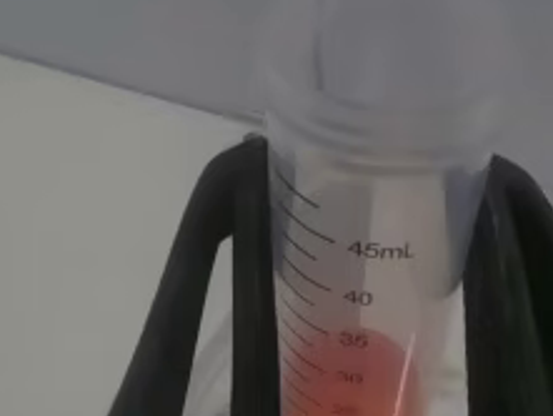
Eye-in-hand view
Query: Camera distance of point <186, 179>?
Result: 0.420 m.
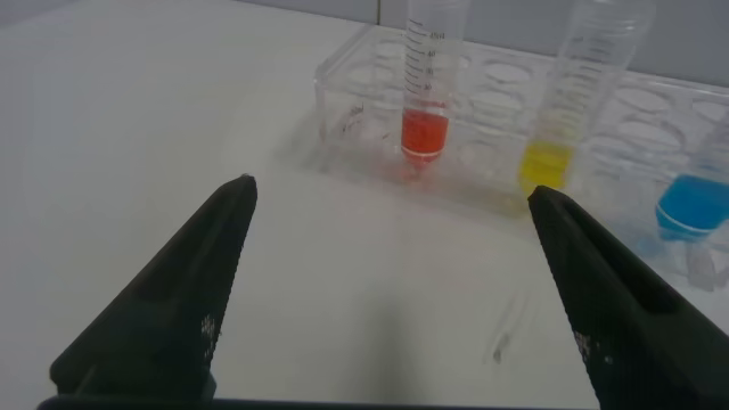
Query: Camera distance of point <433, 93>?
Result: 0.206 m.
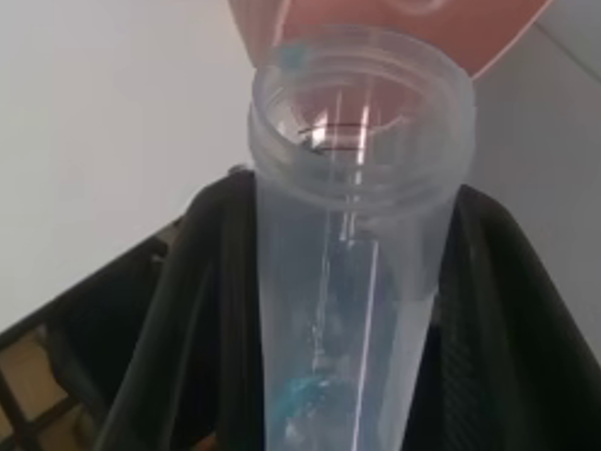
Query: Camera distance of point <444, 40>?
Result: 0.329 m.
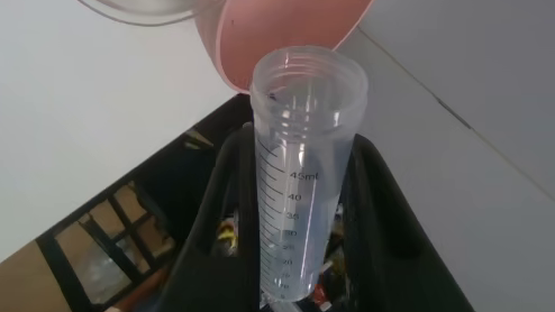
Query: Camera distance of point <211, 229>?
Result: 0.089 m.
